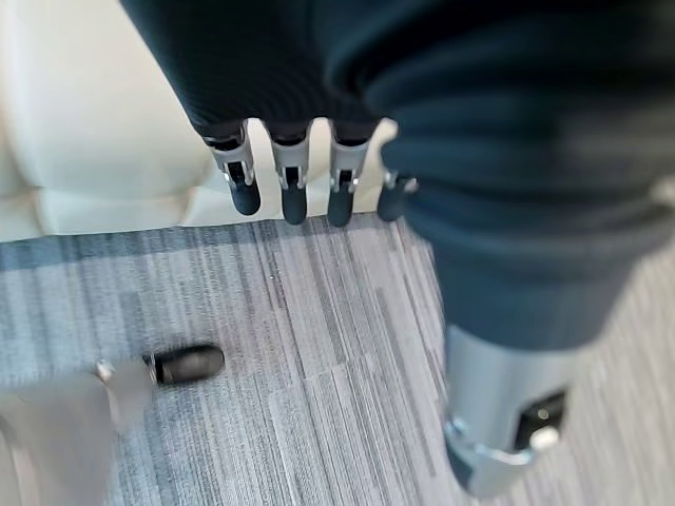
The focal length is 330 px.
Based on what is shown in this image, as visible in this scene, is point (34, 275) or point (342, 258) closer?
point (34, 275)

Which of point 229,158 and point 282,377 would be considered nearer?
point 229,158

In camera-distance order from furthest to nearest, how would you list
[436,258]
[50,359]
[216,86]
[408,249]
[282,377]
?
[408,249] > [282,377] > [50,359] > [216,86] > [436,258]

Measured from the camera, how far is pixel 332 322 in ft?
2.371

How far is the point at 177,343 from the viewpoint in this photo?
58.0cm

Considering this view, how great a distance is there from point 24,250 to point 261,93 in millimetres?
642

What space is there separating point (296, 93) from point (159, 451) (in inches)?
24.97

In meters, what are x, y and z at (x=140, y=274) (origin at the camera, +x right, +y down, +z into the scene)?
(-0.355, 0.005, 0.577)

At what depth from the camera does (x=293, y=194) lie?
0.220 meters

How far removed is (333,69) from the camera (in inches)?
2.47

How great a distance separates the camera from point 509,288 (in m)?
0.053

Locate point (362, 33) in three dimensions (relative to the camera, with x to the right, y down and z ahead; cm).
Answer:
(0.3, -3.9, 5.5)

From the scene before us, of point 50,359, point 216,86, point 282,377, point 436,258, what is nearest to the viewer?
point 436,258

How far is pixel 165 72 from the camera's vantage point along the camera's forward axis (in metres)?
0.087

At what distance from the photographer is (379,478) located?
0.714m

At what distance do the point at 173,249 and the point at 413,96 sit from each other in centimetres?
63.8

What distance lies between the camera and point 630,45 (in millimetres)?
39

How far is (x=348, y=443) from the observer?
0.692 metres

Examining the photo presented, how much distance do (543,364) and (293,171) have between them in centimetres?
16.1

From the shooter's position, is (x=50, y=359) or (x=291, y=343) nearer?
(x=50, y=359)

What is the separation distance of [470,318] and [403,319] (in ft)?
2.568

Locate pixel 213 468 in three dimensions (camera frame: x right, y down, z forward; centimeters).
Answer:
(-22.6, 33.9, 57.1)

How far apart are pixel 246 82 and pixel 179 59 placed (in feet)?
0.053
